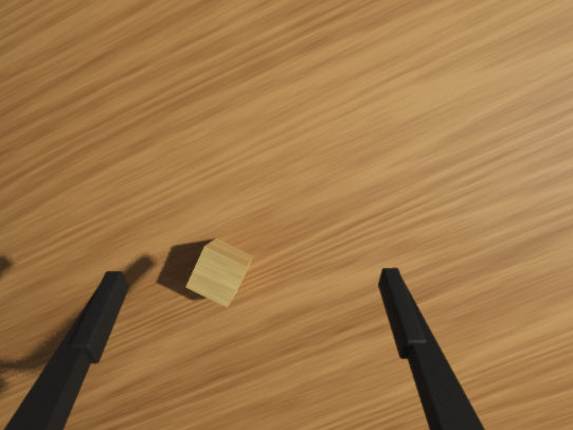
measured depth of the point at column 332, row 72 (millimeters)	287
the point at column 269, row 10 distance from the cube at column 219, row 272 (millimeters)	212
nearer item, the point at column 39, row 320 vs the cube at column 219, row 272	cube at column 219, row 272
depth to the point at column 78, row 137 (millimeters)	304
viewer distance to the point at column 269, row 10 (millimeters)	284
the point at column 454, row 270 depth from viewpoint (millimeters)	298
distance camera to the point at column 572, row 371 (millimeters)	301
